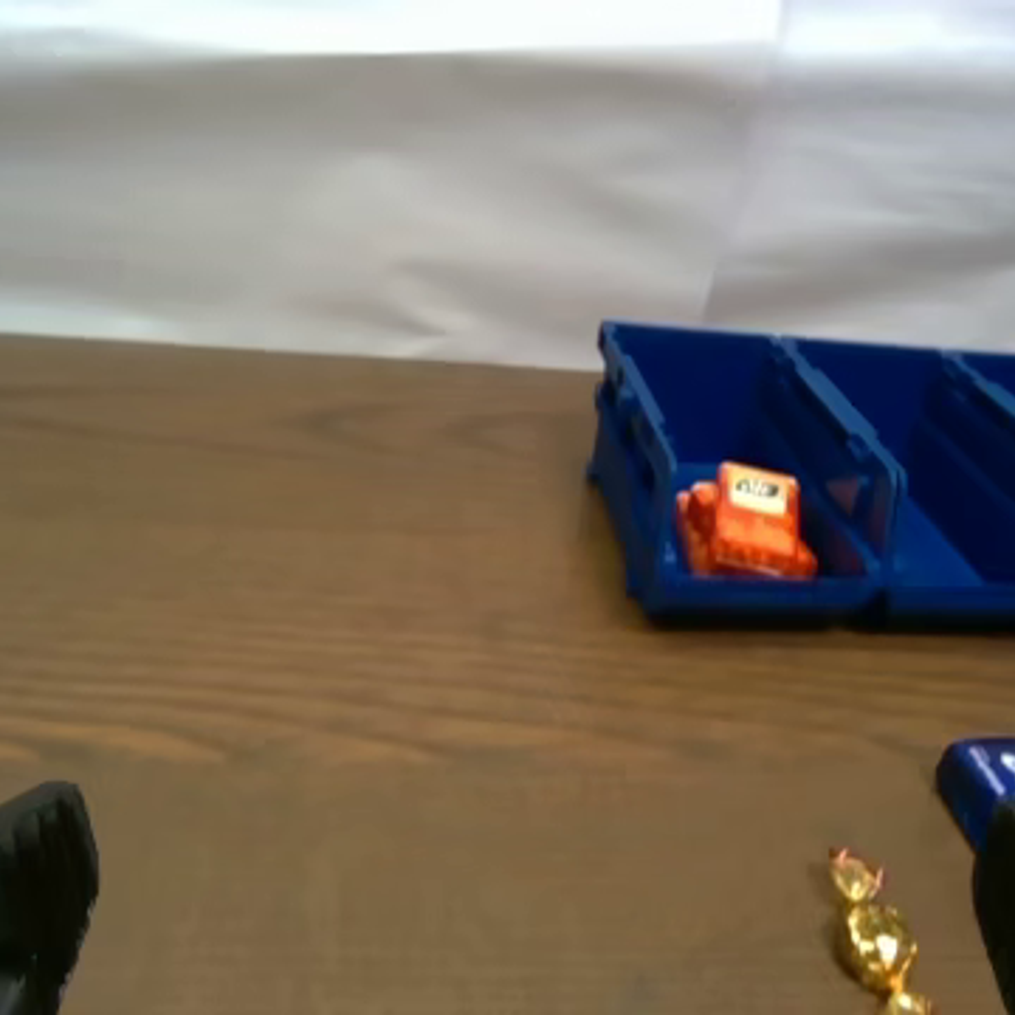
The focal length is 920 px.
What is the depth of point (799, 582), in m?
0.381
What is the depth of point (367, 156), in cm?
53.8
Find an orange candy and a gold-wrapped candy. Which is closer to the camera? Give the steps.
Orange candy: pixel (734, 511), depth ≈ 39.8 cm
Gold-wrapped candy: pixel (878, 948), depth ≈ 26.8 cm
Compare the depths: 26.8 < 39.8
Closer to the camera: gold-wrapped candy
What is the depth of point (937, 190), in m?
0.574
